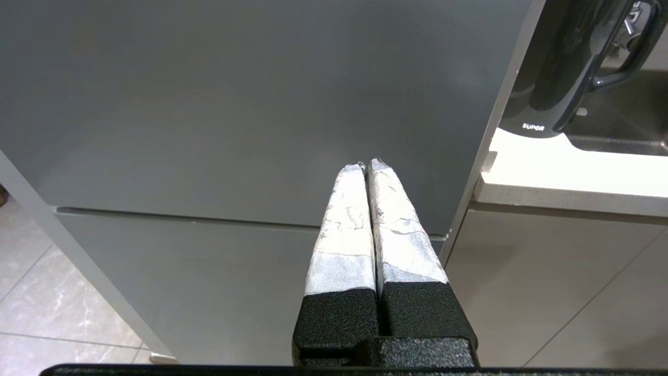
* **distance between the surface at column 601, row 61 and the surface at column 238, row 294 (millimetres):** 696
* **depth of the surface at column 25, row 308 (millimetres):** 1204
* **the surface at column 238, row 294 depth (millimetres):** 601
* **sensor-to-surface at column 206, row 320 distance (millimetres):** 686
